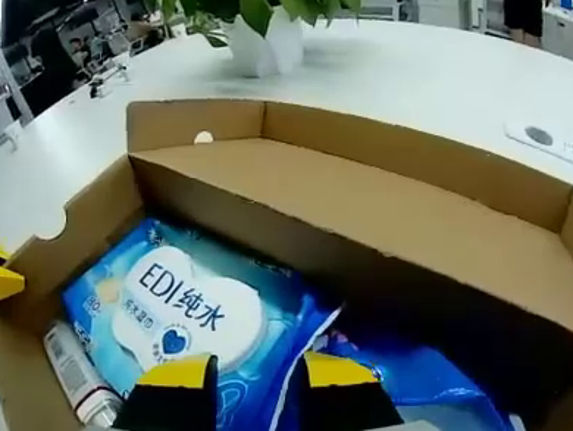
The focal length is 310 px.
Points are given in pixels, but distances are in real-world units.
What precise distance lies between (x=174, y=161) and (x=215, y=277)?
78mm

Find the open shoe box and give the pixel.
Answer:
(372, 218)

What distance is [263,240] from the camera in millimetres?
148

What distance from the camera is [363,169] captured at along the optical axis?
0.776 feet

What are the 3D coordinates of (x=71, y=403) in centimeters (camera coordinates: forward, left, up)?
(12.6, 12.5, -11.4)

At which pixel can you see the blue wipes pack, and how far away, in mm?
[188,314], 154 mm

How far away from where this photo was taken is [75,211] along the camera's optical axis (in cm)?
17.4

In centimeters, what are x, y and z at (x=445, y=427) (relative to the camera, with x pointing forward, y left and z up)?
(8.4, -6.2, -7.8)

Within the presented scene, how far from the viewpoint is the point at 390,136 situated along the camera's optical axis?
0.239 meters

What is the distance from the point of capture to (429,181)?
0.746ft

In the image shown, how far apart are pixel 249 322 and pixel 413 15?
11.023 ft

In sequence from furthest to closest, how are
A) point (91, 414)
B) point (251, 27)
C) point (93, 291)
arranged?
point (251, 27) → point (93, 291) → point (91, 414)

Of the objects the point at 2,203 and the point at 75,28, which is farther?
the point at 75,28

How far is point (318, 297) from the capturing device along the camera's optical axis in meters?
0.136

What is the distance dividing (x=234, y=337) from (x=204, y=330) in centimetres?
1.8

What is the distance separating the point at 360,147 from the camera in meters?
0.256

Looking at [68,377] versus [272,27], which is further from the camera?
[272,27]

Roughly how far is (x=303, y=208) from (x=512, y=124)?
34.0 cm

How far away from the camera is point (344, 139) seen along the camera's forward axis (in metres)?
0.264
